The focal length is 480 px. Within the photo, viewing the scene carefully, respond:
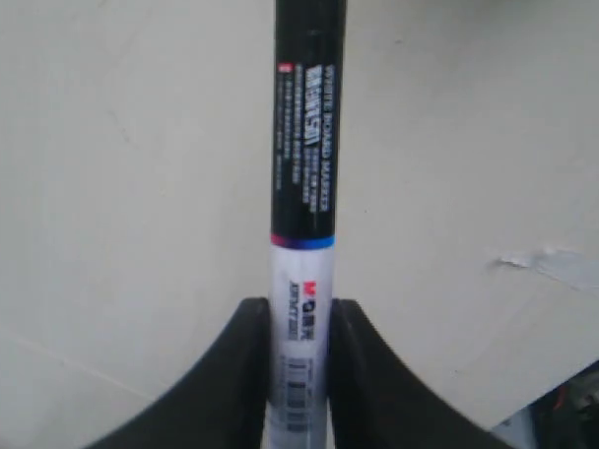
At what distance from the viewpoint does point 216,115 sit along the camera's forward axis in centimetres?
22.3

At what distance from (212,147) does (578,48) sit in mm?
156

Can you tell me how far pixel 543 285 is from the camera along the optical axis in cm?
23.6

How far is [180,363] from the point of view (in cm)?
37.9

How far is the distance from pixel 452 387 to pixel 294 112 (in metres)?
0.266

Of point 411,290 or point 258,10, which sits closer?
point 258,10

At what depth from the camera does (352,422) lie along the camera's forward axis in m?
0.084

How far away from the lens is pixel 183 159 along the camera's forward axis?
24.5 centimetres

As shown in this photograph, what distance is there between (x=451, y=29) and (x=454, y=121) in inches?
1.45

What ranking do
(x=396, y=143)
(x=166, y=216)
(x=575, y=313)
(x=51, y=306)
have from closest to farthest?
(x=396, y=143) < (x=575, y=313) < (x=166, y=216) < (x=51, y=306)

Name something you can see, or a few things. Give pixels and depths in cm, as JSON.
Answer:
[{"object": "marker", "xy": [302, 169], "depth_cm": 9.3}]

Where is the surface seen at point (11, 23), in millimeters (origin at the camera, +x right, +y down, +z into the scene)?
(-133, -93, 222)

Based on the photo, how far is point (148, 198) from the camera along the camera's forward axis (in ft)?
0.887

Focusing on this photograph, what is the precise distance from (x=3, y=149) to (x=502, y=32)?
10.36 inches

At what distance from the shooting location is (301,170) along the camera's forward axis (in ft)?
0.304

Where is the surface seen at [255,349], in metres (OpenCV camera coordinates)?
(-0.008, 0.023, 0.091)

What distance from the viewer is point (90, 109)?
0.241 meters

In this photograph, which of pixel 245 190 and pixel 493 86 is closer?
pixel 493 86
